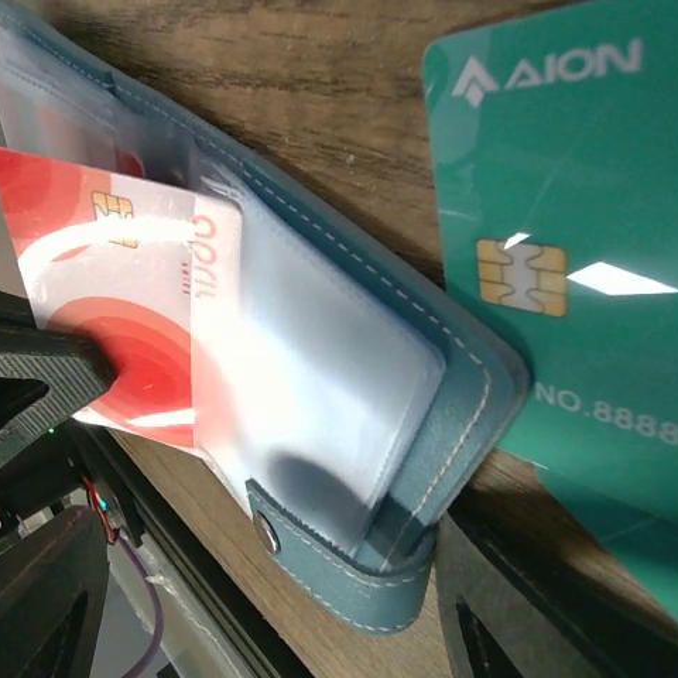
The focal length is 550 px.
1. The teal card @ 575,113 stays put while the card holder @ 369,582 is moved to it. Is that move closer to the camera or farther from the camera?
closer
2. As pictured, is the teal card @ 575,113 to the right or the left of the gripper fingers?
right
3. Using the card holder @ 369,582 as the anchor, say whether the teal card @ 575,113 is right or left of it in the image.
right
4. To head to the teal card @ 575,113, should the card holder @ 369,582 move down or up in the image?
up
